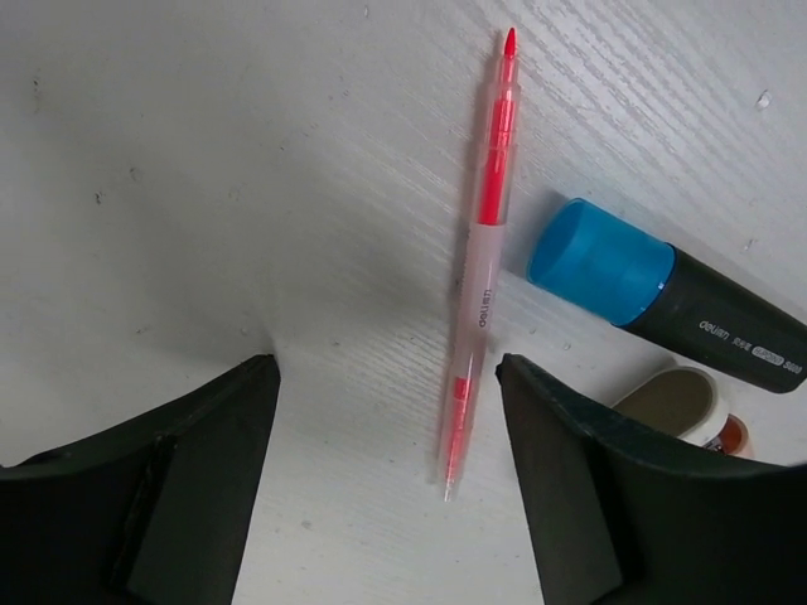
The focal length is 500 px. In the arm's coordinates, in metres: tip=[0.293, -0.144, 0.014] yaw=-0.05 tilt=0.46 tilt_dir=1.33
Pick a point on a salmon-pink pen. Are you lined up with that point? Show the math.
Salmon-pink pen: at (486, 238)
Going straight down, the gripper lands at: (386, 356)
Offset right in the image ≈ 0.026 m
Offset up in the image ≈ 0.039 m
Image right, in the arm's axes = (cos(yaw), sin(yaw)) = (cos(-0.05), sin(-0.05)) = (0.999, -0.050)
Image up, in the arm's axes = (-sin(yaw), cos(yaw)) = (0.050, 0.999)
Move = offset right × image right + offset up × image up = 0.026 × (0.999, -0.050) + 0.039 × (0.050, 0.999) = (0.028, 0.038) m
Goal = tip + move = (0.293, -0.144) + (0.028, 0.038) = (0.321, -0.106) m
Length of the move = √(0.028² + 0.038²) = 0.047 m
Lined up (within 0.02 m)? 0.047 ≥ 0.02, so no
